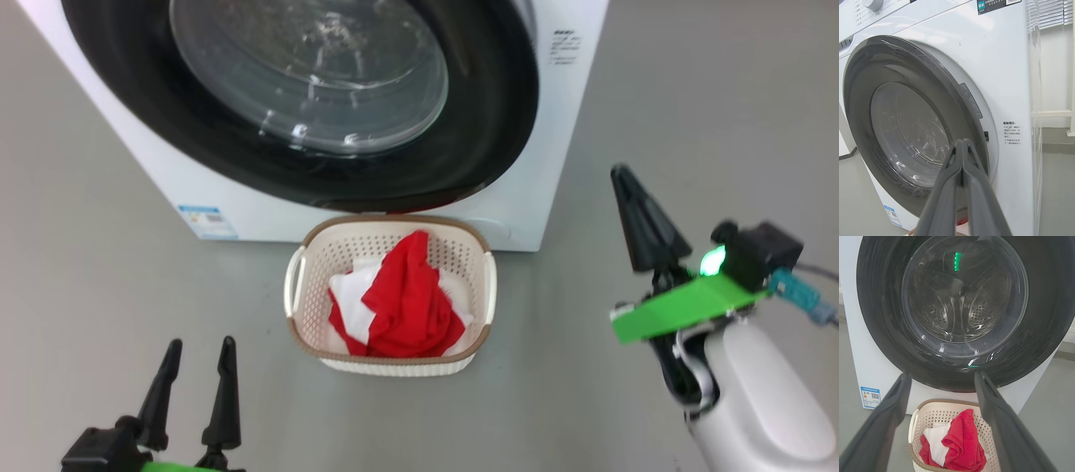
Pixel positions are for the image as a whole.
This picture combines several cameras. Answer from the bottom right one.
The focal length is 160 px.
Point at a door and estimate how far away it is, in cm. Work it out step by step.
Location: (1047, 301)
Endpoints: (862, 314), (1074, 314)
Apparent span = 1074 − 862 = 212 px
Actual span ≈ 51.4 cm
Distance from the camera = focal length × actual span ÷ apparent span = 160 × 51.4 ÷ 212 = 38.8 cm
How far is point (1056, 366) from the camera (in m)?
1.263
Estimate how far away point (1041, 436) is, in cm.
69.5
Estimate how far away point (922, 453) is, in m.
0.532
